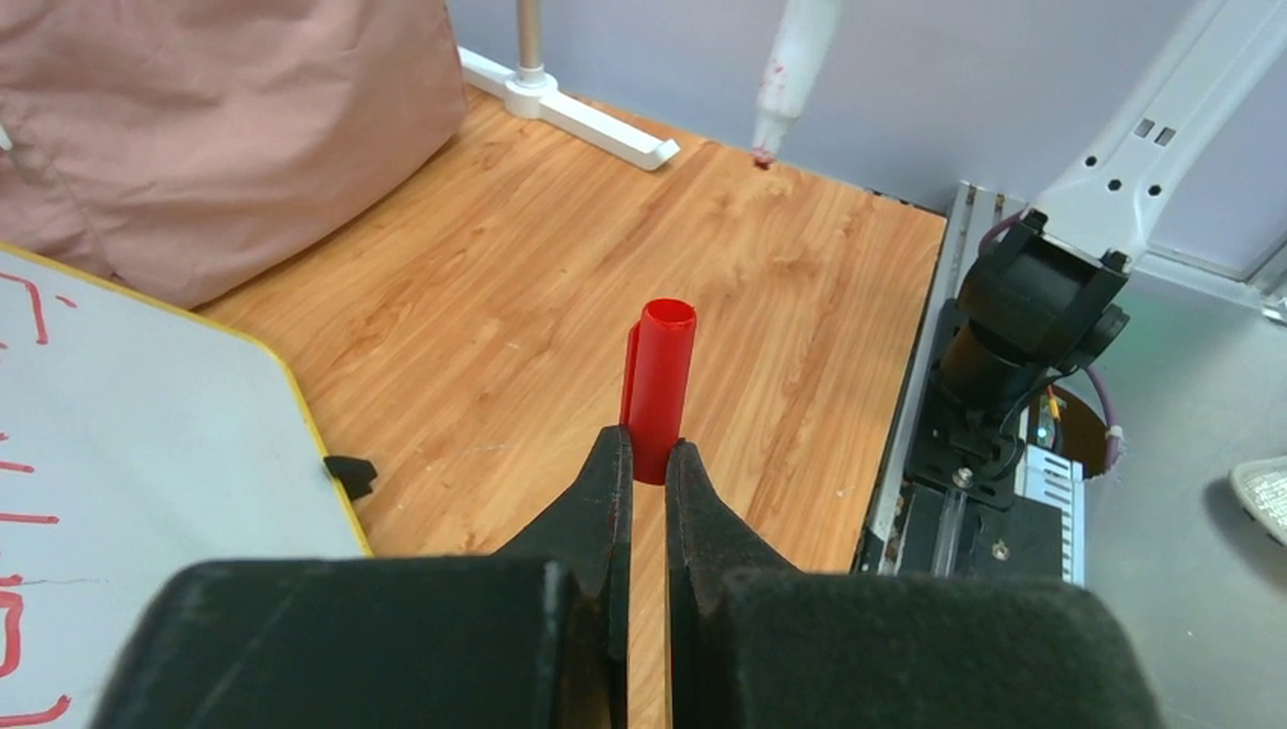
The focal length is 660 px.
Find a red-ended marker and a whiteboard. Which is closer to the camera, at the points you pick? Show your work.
Red-ended marker: at (659, 348), depth ≈ 12.6 cm
Whiteboard: at (163, 471), depth ≈ 27.4 cm
Depths: 12.6 < 27.4
Answer: red-ended marker
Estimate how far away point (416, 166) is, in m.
0.585
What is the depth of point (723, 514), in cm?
9.8
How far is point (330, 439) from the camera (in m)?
0.411
